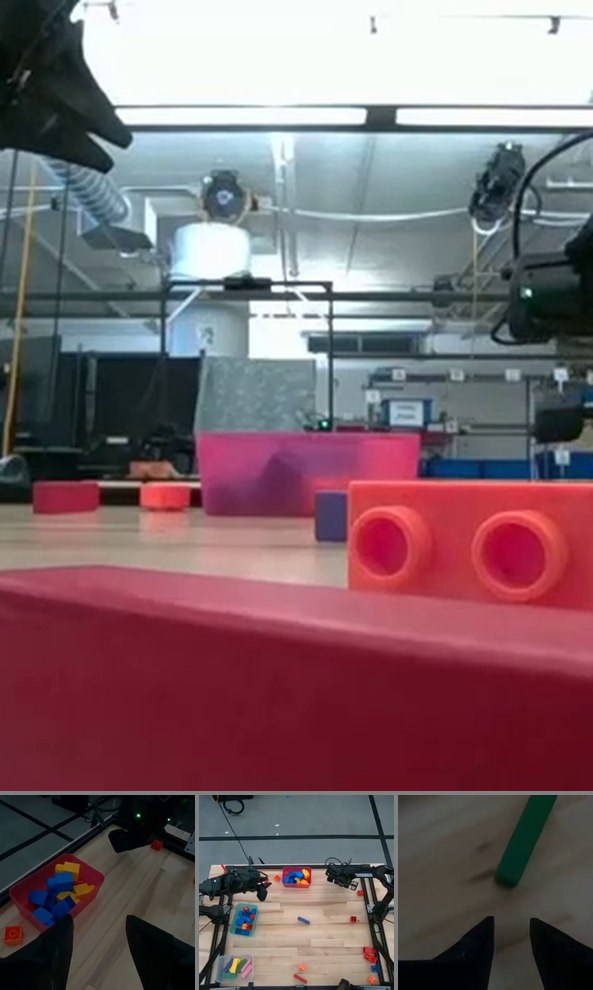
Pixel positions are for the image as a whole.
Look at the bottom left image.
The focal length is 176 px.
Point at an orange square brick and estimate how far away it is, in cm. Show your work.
Pixel: (13, 934)
Edge pixels: (12, 925), (14, 945)
Size in the image = √((14 − 12)² + (945 − 925)²) = 20 px
Physical size ≈ 3.8 cm
Depth = focal length × physical size ÷ size in the image = 176 × 3.8 ÷ 20 = 33.4 cm
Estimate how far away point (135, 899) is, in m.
0.467
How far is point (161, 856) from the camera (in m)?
0.601
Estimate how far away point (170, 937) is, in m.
0.076
